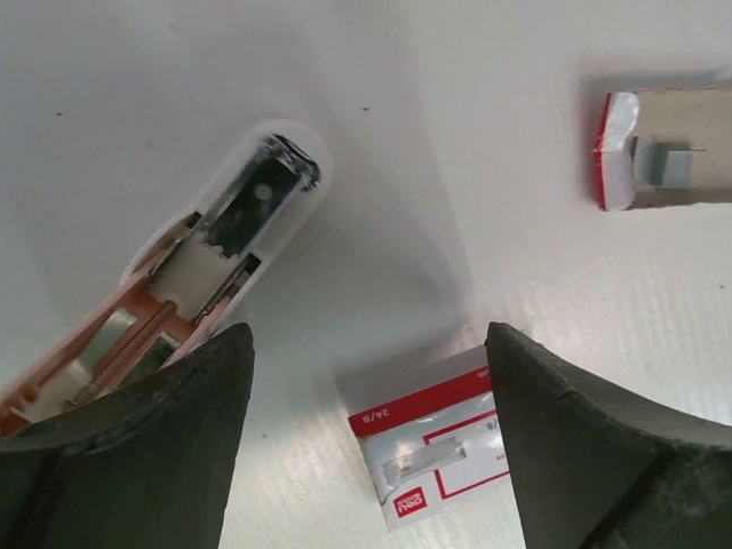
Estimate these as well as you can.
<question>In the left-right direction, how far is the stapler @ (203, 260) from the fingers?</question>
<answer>Measured left/right from the fingertips, the stapler @ (203, 260) sits 4.4 cm to the left.</answer>
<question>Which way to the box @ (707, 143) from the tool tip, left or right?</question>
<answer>Horizontally, the box @ (707, 143) is offset from the gripper to the right.</answer>
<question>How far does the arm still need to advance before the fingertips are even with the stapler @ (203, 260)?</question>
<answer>Along the tool axis, the stapler @ (203, 260) sits beyond the tool tip by 0.6 cm.</answer>
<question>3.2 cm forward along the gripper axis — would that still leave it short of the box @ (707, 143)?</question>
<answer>yes</answer>
